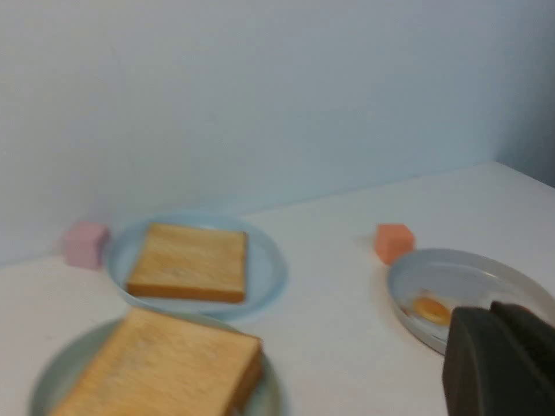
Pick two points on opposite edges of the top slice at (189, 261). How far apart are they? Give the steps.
Physical size ≈ 11.0 cm
Opposite edges: (138, 258), (245, 266)
Apparent size = √((245 − 138)² + (266 − 258)²) = 107 px
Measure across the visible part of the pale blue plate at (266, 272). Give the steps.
Physical size ≈ 19.7 cm
Opposite edges: (105, 251), (287, 276)
Apparent size = √((287 − 105)² + (276 − 251)²) = 184 px
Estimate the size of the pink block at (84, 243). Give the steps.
Physical size ≈ 5.0 cm
Opposite edges: (80, 267), (88, 221)
Apparent size = √((88 − 80)² + (267 − 221)²) = 47 px
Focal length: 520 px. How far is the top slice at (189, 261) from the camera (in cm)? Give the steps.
Distance = focal length × physical size ÷ apparent size = 520 × 11.0 ÷ 107 = 53.5 cm
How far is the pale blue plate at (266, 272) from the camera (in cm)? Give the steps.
Distance = focal length × physical size ÷ apparent size = 520 × 19.7 ÷ 184 = 55.7 cm
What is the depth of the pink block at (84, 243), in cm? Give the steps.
Distance = focal length × physical size ÷ apparent size = 520 × 5.0 ÷ 47 = 55.3 cm
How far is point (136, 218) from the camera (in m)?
0.625
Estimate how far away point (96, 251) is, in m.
0.544
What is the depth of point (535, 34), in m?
0.858
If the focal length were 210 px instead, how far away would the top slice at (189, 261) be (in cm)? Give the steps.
Distance = focal length × physical size ÷ apparent size = 210 × 11.0 ÷ 107 = 21.6 cm
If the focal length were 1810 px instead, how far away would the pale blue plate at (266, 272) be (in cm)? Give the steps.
Distance = focal length × physical size ÷ apparent size = 1810 × 19.7 ÷ 184 = 193.8 cm
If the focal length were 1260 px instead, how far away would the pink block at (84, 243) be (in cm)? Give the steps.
Distance = focal length × physical size ÷ apparent size = 1260 × 5.0 ÷ 47 = 134.0 cm
